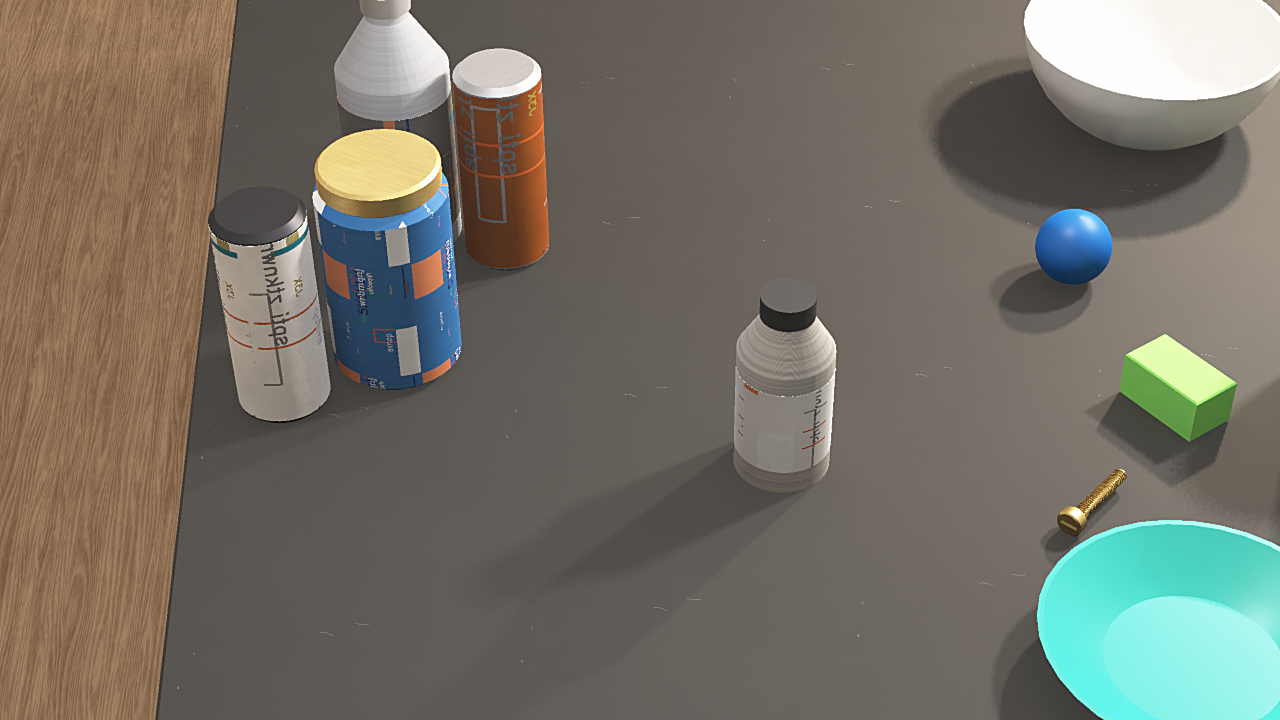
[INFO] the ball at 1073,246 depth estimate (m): 1.25
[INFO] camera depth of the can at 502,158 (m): 1.24
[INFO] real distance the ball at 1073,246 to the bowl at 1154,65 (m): 0.27
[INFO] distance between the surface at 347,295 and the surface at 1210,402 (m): 0.49
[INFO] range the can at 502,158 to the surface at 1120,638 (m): 0.46
